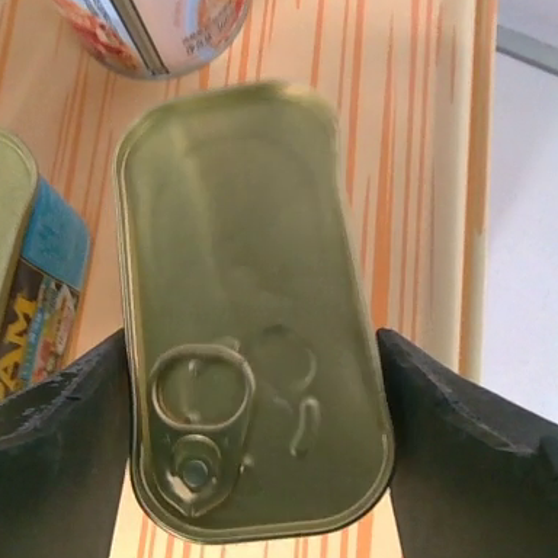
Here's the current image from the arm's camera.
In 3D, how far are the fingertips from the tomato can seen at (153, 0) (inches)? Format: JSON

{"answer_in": 3.8}

